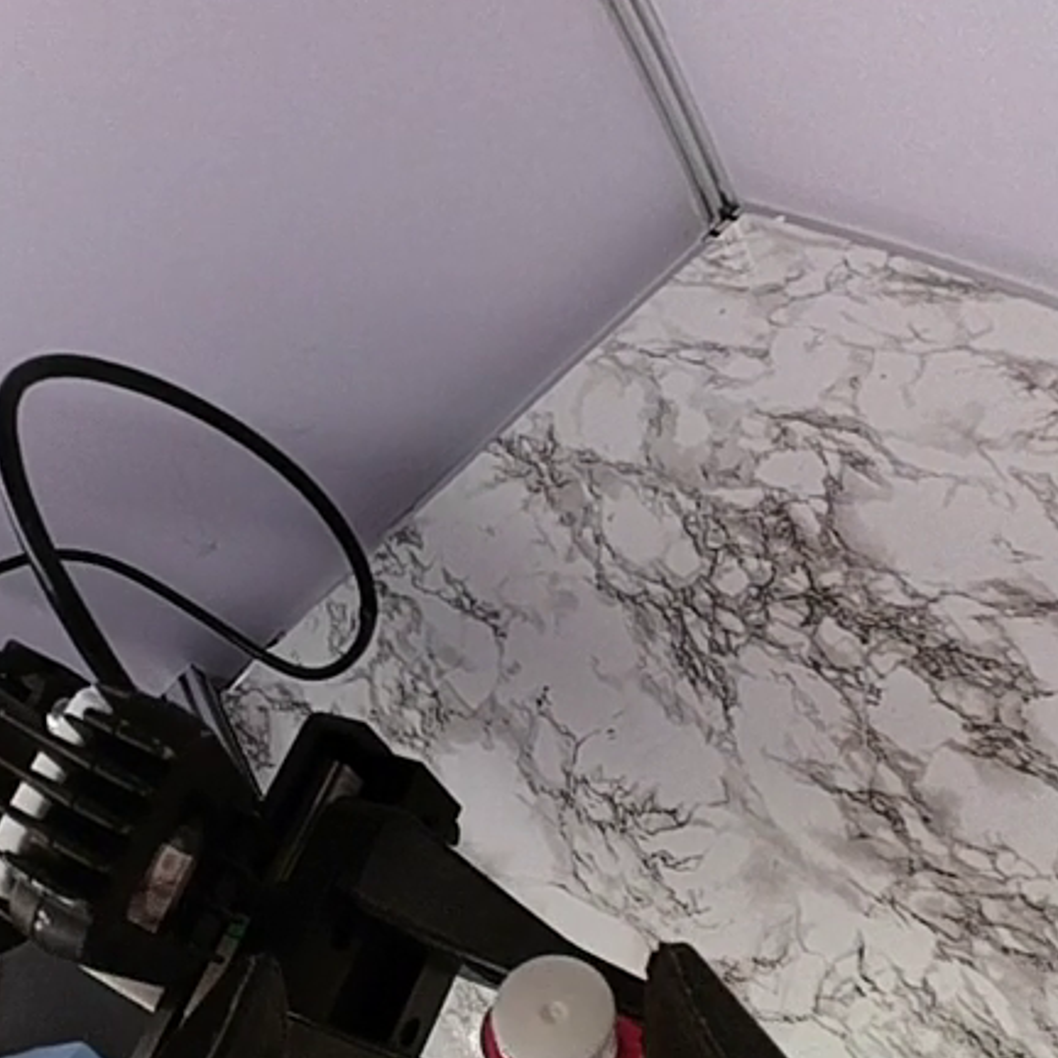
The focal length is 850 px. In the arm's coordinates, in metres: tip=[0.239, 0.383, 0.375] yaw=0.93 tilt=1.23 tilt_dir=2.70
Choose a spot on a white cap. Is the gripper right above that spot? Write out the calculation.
White cap: at (554, 1012)
Spot straight below the gripper: (552, 1022)
Offset right in the image ~ 0.000 m
Offset up in the image ~ 0.001 m
Image right, in the arm's axes = (cos(yaw), sin(yaw)) = (cos(0.93), sin(0.93)) = (0.598, 0.802)
Image up, in the arm's axes = (-sin(yaw), cos(yaw)) = (-0.802, 0.598)
Move = offset right * image right + offset up * image up = 0.000 * (0.598, 0.802) + 0.001 * (-0.802, 0.598) = (-0.001, 0.001) m
Target = tip + move = (0.239, 0.383) + (-0.001, 0.001) = (0.238, 0.384) m
Length of the move = sqrt((-0.001)**2 + 0.001**2) = 0.001 m
Lined up (within 0.02 m)? 0.001 < 0.02, so yes
